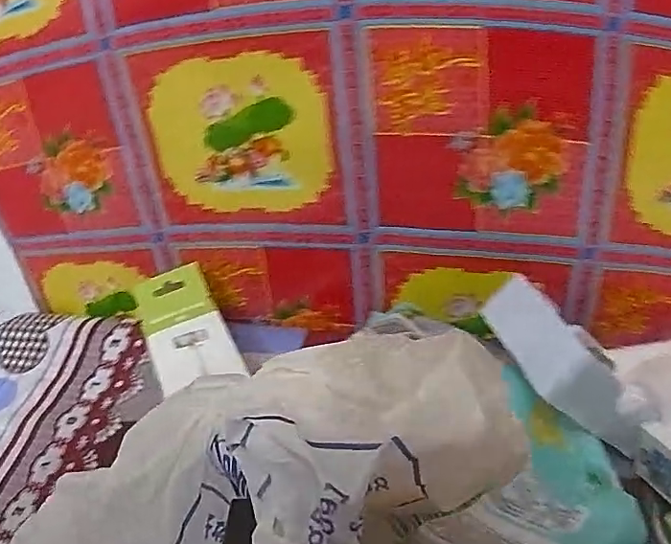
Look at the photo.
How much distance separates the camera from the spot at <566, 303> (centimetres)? 37.8 centimetres.
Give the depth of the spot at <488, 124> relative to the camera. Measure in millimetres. 326 millimetres.
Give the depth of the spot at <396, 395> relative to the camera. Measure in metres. 0.127 metres.
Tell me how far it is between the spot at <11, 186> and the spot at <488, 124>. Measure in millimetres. 337 millimetres.
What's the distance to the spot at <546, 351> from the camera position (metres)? 0.259 metres.
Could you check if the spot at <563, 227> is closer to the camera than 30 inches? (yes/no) Yes.
